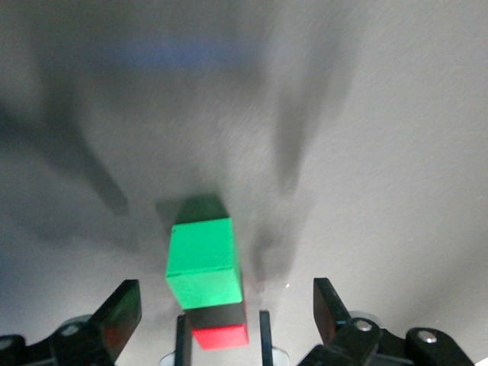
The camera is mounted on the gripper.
Laterally, the green cube lies away from the gripper tips by 1.0 centimetres to the left.
On the wrist cam picture, the green cube is away from where the fingers aim, vertically, by 2.4 centimetres up.
